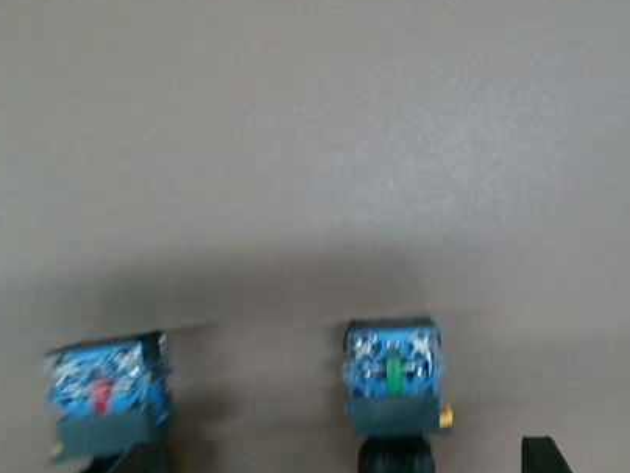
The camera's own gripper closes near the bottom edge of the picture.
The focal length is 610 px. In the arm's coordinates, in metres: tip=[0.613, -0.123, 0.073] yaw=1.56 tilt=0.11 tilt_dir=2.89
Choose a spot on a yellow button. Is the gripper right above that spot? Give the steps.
Yellow button: at (396, 439)
Where the gripper would land: (349, 389)
Offset right in the image ≈ 0.017 m
Offset up in the image ≈ -0.020 m
Image right, in the arm's axes = (cos(yaw), sin(yaw)) = (cos(1.56), sin(1.56)) = (0.011, 1.000)
Image up, in the arm's axes = (-sin(yaw), cos(yaw)) = (-1.000, 0.011)
Move = offset right × image right + offset up × image up = 0.017 × (0.011, 1.000) + (-0.020) × (-1.000, 0.011) = (0.020, 0.017) m
Target = tip + move = (0.613, -0.123) + (0.020, 0.017) = (0.633, -0.106) m
Distance to move = √(0.020² + 0.017²) = 0.026 m
Lined up (within 0.02 m)? 0.026 ≥ 0.02, so no
